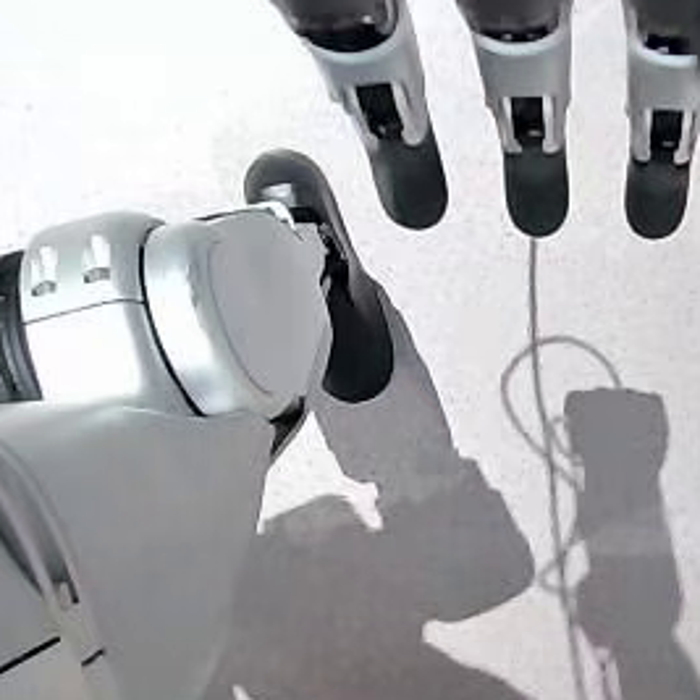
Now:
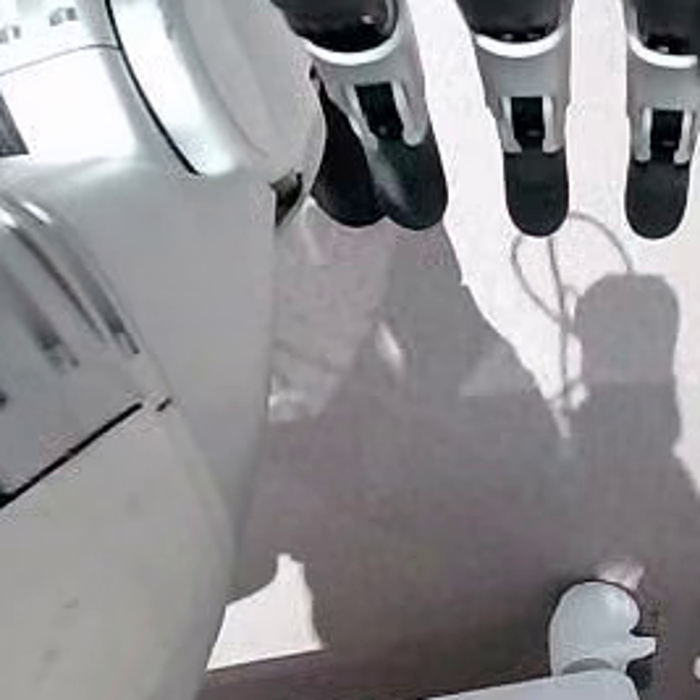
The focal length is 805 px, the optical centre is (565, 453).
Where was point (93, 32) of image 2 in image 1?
[122, 289]
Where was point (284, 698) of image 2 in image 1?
out of view
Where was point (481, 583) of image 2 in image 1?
out of view
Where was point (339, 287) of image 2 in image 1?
[329, 452]
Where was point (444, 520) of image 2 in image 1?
[415, 687]
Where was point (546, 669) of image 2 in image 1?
out of view
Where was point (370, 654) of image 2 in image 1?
out of view
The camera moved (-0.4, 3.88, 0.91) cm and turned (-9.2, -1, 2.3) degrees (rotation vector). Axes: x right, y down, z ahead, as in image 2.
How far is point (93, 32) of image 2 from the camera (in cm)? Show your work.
In image 1: (122, 289)
Lens distortion: too large to triangulate
Depth ≈ 24.9 cm
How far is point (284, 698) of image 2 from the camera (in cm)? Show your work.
In image 1: out of view, so can't triangulate
Depth ≈ 89.1 cm
